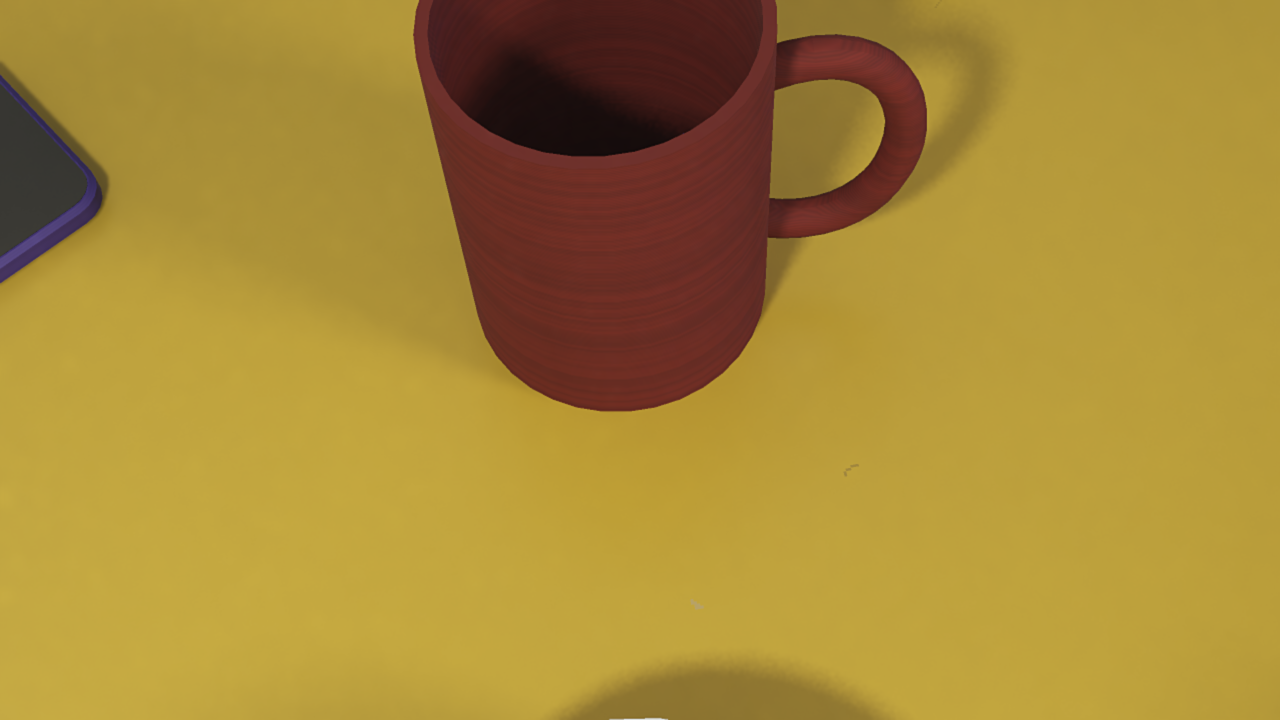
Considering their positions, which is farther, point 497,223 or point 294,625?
point 294,625

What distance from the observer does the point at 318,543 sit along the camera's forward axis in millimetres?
412

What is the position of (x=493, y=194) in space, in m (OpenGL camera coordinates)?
(-0.031, 0.035, -0.356)

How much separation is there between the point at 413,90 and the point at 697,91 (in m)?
0.10

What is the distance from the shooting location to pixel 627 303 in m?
0.38

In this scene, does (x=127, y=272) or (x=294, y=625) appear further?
(x=127, y=272)

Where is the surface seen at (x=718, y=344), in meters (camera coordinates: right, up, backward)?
(0.019, 0.004, -0.416)

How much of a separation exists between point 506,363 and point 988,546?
129mm

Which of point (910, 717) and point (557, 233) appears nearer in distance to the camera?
point (557, 233)

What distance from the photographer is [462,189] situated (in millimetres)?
368

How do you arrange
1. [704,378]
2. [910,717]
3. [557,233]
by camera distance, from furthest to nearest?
[704,378] > [910,717] > [557,233]

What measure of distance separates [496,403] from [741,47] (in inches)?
4.37

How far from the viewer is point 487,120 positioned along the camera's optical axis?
41.4cm

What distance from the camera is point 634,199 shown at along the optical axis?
0.35 m

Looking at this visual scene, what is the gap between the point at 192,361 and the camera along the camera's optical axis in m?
0.44

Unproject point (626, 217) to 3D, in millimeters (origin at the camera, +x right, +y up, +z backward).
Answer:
(-3, 30, -352)

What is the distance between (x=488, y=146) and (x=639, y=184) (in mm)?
31

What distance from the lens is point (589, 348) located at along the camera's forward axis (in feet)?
1.31

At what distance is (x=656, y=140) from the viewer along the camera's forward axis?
1.467ft

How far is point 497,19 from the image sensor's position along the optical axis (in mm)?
392

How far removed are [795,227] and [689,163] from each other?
0.08 metres

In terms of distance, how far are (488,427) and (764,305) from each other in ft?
0.26

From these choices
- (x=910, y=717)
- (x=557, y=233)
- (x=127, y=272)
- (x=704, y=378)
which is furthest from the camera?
(x=127, y=272)
